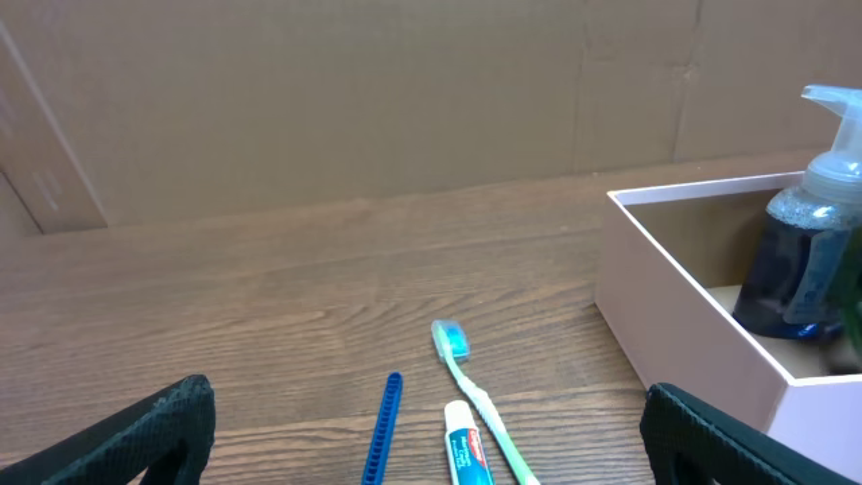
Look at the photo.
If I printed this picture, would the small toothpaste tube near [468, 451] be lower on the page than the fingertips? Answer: Yes.
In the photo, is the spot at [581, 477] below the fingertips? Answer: Yes.
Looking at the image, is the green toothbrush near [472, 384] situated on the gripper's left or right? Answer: Right, as far as I can tell.
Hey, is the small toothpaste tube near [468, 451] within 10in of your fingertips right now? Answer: yes
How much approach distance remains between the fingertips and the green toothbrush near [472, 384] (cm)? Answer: The green toothbrush near [472, 384] is 15.4cm ahead.
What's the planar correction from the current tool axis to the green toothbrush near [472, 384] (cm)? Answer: It's 2.7cm right and 14.4cm down in the gripper's frame.
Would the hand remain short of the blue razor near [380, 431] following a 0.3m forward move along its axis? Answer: no
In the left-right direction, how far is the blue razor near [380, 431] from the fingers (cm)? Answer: Looks like 3.3cm left.
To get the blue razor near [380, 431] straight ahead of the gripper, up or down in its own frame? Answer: For pointing at the blue razor near [380, 431], the required vertical shift in the gripper's own frame is down.
